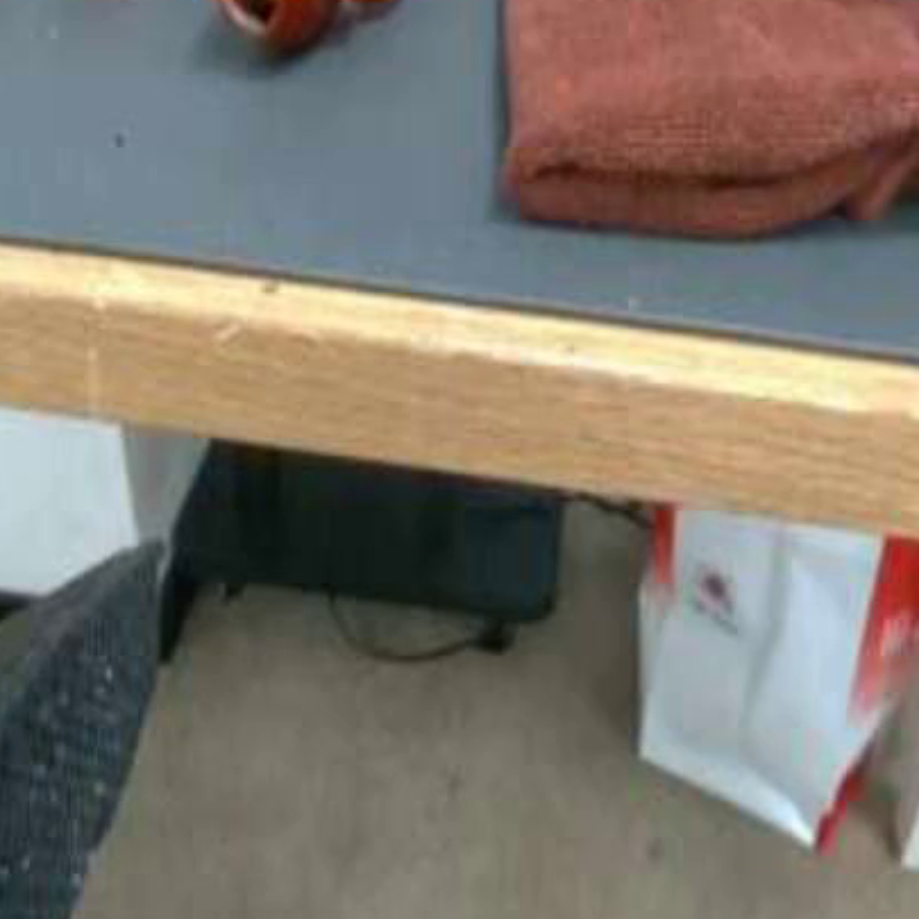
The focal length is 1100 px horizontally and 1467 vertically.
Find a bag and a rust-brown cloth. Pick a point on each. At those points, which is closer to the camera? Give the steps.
Bag: pixel (788, 634), depth ≈ 99.9 cm
Rust-brown cloth: pixel (736, 66), depth ≈ 22.5 cm
Compare the depths: 22.5 < 99.9
Answer: rust-brown cloth
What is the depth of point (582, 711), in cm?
110.0
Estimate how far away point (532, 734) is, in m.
1.082
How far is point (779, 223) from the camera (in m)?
0.227
